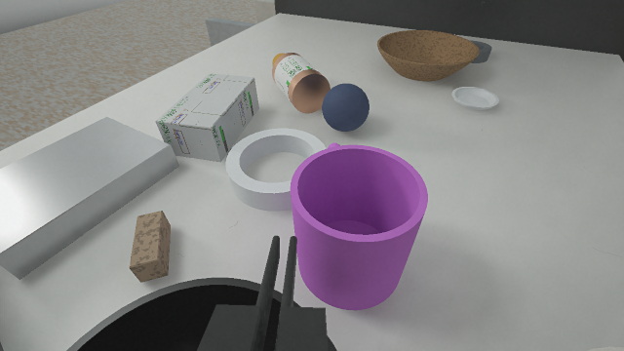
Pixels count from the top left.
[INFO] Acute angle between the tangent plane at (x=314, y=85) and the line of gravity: 0 degrees
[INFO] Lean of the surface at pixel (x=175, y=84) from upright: 90 degrees
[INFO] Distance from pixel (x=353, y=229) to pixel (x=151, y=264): 16 cm
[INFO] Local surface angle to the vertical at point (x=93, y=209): 0 degrees
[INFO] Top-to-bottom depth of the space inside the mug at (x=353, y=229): 8 cm
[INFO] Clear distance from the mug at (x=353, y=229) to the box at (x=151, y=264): 10 cm
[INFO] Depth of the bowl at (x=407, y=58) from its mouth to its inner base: 4 cm
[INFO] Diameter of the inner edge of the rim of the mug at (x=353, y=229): 7 cm
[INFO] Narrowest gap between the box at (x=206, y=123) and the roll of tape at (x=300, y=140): 2 cm
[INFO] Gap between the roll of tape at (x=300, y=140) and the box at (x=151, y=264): 6 cm
